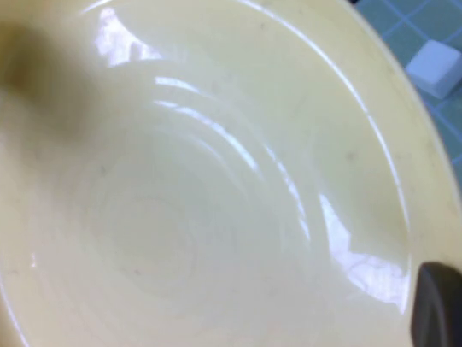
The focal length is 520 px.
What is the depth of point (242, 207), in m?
0.156
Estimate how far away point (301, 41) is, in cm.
13.8
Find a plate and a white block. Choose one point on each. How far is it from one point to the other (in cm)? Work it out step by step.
Plate: pixel (218, 175), depth ~ 16.0 cm
White block: pixel (438, 67), depth ~ 41.2 cm
Difference in the image plane ~ 17.7 cm
Depth difference = 41.2 - 16.0 = 25.2 cm
Total distance = sqrt(difference in the image plane**2 + depth difference**2) = sqrt(17.7**2 + 25.2**2) = 30.8 cm
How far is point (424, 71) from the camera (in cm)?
41.9
